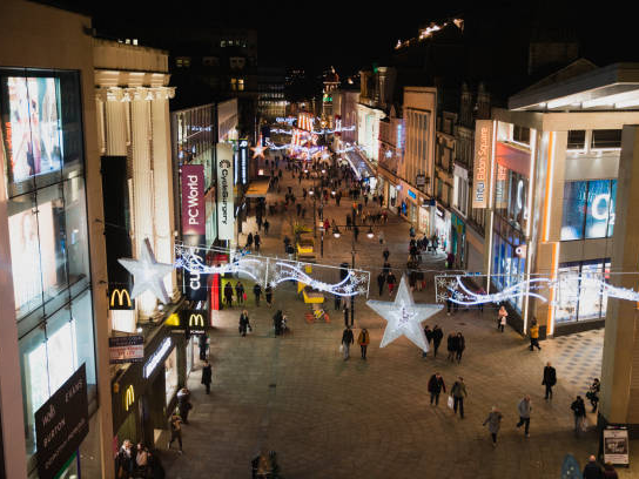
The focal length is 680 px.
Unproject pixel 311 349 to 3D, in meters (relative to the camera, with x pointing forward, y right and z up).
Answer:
(25.00, -0.28, -4.03)

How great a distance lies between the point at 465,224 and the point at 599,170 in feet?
35.7

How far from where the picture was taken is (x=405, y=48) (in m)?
68.3

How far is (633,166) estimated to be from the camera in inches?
659

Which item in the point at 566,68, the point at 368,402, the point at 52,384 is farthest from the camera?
the point at 566,68

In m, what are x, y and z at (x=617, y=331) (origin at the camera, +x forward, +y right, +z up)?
(17.21, 7.60, -2.35)

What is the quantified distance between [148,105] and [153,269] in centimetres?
618

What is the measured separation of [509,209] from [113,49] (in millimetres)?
18443

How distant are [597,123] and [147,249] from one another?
1704 cm

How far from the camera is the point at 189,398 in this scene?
1953 centimetres

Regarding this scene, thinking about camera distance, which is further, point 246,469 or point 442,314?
point 442,314

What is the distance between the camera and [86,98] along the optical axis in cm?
1256

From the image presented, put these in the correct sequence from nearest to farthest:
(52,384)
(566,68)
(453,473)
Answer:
(52,384) < (453,473) < (566,68)

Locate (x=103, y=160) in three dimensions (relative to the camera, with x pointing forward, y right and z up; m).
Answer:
(13.69, -4.30, 1.58)

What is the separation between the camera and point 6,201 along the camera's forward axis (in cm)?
932

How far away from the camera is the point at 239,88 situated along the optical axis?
7842 cm

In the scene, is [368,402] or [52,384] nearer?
[52,384]

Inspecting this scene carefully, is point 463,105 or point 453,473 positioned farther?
point 463,105

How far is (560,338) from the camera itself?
26.0 metres

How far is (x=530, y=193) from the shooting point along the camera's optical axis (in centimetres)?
2559

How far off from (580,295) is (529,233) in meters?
3.13

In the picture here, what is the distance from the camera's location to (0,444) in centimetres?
909

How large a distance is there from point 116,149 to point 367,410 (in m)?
10.1
